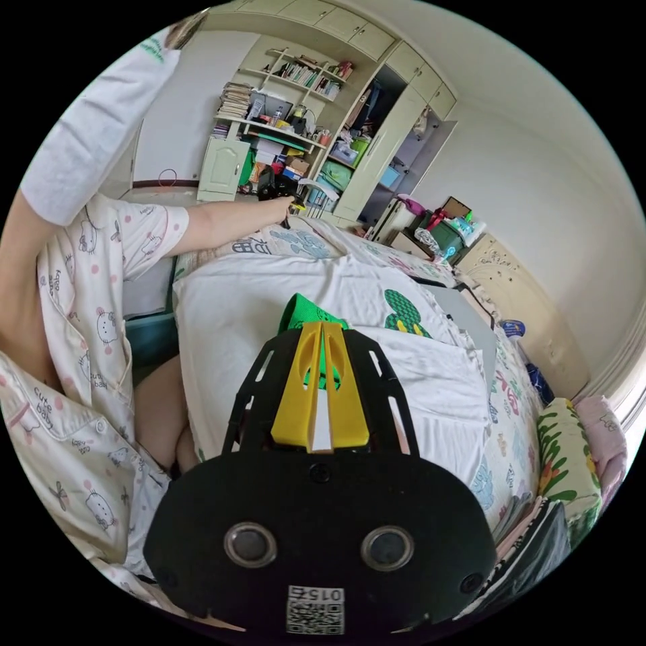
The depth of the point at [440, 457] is 0.9 feet.
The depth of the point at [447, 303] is 3.3 feet.
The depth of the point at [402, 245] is 8.1 feet.
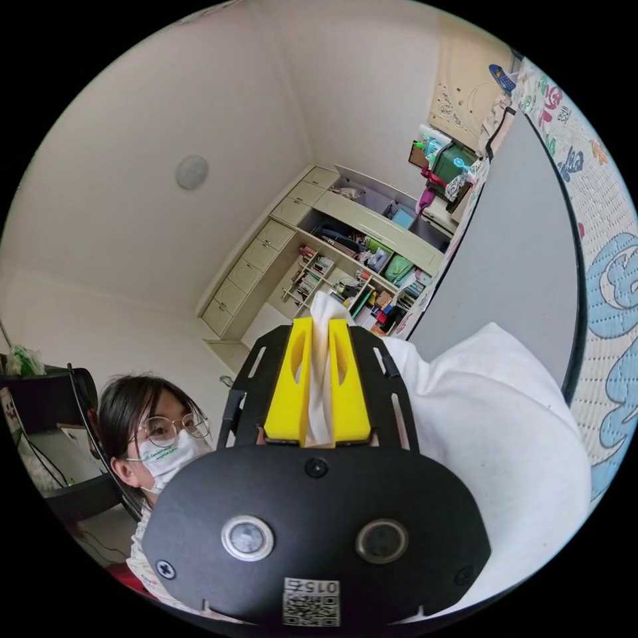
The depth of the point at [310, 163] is 11.8 feet.
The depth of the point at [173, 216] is 7.0 feet.
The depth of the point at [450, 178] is 5.3 feet.
